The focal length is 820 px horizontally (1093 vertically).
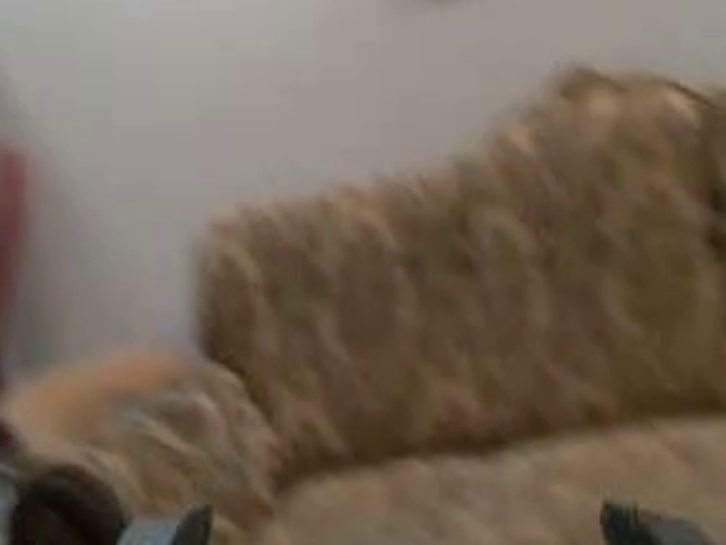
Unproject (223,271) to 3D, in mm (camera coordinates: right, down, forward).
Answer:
(-364, -4, 2133)

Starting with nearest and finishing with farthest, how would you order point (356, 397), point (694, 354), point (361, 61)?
1. point (694, 354)
2. point (356, 397)
3. point (361, 61)

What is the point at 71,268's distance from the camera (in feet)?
8.676

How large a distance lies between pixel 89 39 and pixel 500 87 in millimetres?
1287

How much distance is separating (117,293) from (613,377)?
5.106 ft

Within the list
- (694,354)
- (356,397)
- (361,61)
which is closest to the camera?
(694,354)

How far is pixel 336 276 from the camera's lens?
2037 millimetres

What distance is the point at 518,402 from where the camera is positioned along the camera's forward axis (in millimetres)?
1868

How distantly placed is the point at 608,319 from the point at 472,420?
35.1cm

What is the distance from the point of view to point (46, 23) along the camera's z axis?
8.514ft

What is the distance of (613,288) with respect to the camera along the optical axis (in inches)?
71.53

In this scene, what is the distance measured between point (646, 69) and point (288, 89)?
98.3 centimetres

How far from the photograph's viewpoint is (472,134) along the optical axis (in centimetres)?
222.0

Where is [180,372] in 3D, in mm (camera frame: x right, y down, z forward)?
(-475, 193, 2135)

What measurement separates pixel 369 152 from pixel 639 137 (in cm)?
76.9

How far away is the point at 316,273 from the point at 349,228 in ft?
0.388

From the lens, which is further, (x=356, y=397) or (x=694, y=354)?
(x=356, y=397)

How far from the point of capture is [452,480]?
1.732 meters

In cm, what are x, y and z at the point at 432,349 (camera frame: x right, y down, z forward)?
(16.4, 13.5, 194.6)

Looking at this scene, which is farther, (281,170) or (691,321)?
(281,170)

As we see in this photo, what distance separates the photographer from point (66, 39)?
8.456 ft

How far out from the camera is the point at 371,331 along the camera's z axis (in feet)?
6.541

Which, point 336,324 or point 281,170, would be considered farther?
point 281,170
